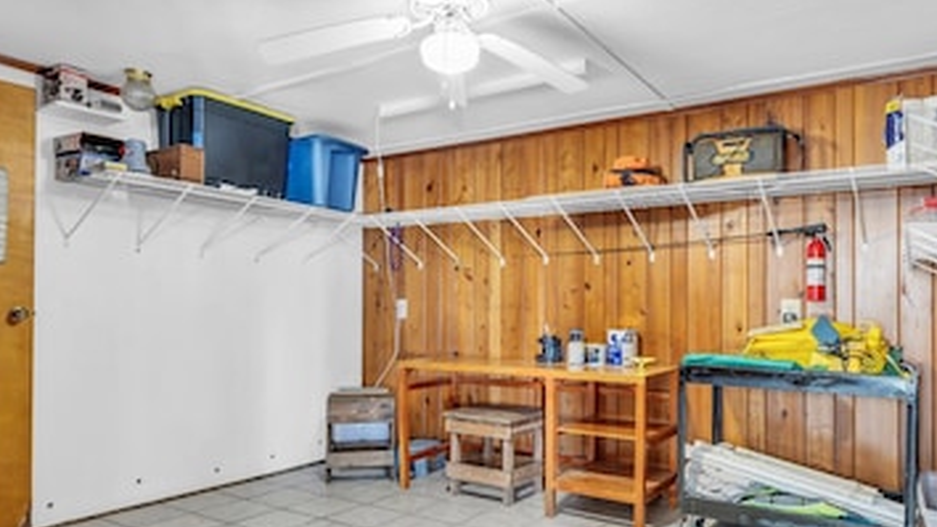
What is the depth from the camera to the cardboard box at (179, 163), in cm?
349.2
